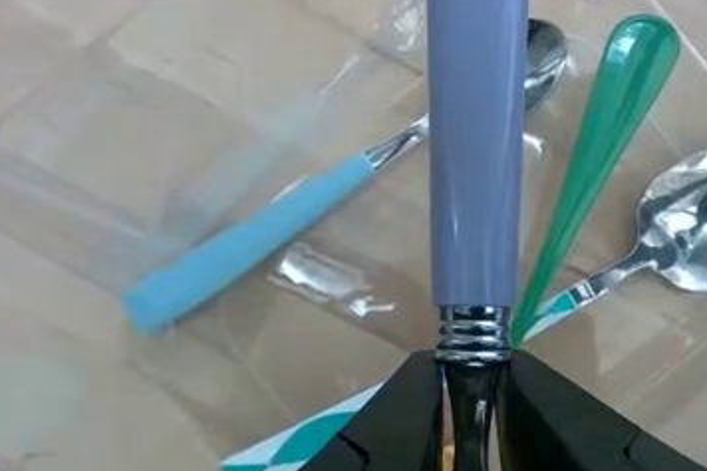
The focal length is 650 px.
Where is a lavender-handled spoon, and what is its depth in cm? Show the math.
Pixel: (479, 102)
Edges: (433, 279), (515, 279)
Size in the image = 515 - 433 = 82 px
Physical size: about 1.2 cm
Distance = focal length * physical size / size in the image = 650 * 1.2 / 82 = 9.5 cm
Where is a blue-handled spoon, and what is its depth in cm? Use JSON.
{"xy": [275, 221], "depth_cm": 21.9}
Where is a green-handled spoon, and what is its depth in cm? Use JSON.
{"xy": [612, 112], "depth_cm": 21.2}
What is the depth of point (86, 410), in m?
0.226
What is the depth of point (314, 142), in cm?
22.9
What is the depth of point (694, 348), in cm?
21.5
